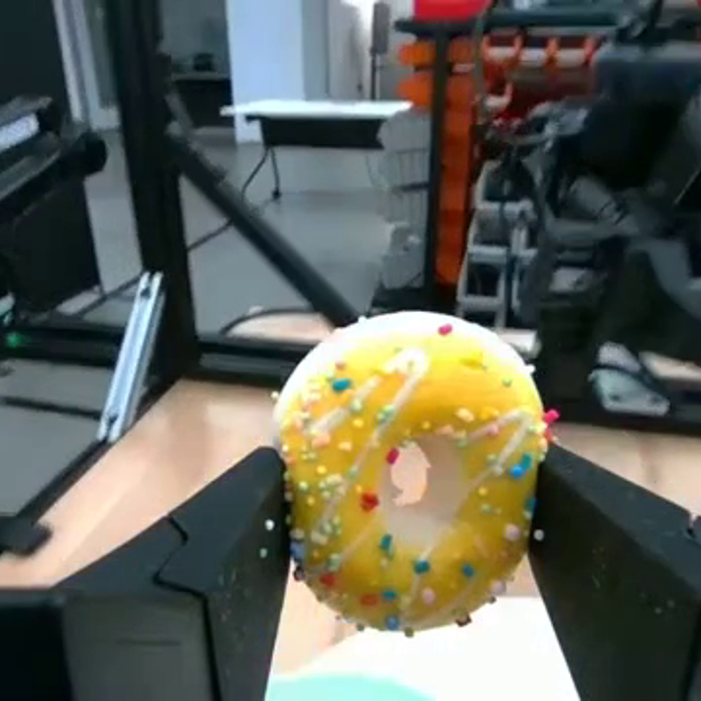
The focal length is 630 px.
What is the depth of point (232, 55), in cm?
478.6
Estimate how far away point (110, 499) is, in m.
0.457
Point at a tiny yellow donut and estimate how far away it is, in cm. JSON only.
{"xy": [413, 380], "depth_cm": 8.8}
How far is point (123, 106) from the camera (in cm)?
50.8
